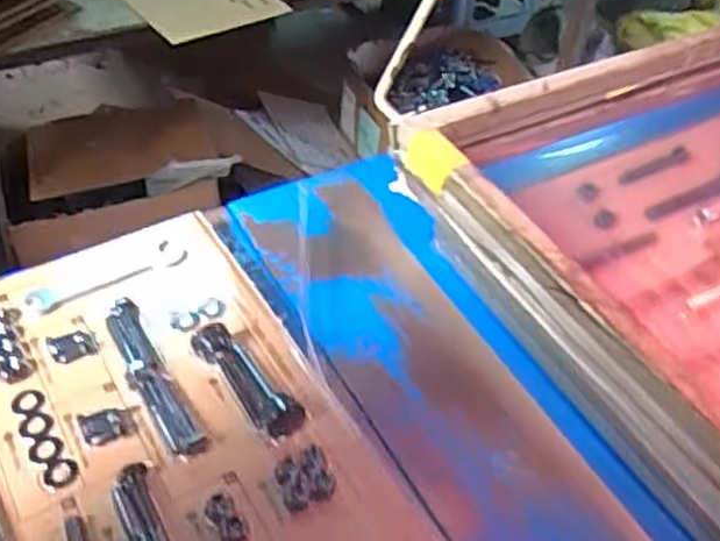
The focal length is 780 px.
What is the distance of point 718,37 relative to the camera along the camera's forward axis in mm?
748

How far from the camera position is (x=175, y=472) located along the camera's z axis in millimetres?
485

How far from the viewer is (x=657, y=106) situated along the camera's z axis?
0.76 metres

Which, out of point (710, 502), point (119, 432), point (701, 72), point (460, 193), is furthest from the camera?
point (701, 72)

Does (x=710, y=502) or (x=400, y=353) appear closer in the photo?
(x=710, y=502)

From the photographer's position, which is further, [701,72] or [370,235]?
[701,72]

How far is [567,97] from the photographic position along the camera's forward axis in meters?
0.67

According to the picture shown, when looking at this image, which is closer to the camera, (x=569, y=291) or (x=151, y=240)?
(x=569, y=291)

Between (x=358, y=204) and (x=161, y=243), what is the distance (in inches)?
7.71

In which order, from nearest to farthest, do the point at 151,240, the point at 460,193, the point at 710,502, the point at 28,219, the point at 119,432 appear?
the point at 710,502, the point at 119,432, the point at 460,193, the point at 151,240, the point at 28,219

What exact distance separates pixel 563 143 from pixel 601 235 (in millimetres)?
106

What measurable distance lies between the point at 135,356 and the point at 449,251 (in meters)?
0.27

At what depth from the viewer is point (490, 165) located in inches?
26.48

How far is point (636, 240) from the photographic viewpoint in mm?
654

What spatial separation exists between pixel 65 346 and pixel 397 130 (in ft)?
0.96

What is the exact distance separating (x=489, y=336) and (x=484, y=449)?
10.6 centimetres

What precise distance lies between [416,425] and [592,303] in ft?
0.52

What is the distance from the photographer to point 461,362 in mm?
606

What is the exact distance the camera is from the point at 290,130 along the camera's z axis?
231.2 centimetres

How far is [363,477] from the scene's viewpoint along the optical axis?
0.50 metres

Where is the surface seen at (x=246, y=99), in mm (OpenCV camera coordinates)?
(-356, -534, 2420)

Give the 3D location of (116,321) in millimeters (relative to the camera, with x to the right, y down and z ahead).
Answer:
(-175, 37, 569)

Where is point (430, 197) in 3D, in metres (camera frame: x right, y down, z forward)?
(0.055, -0.057, 0.602)
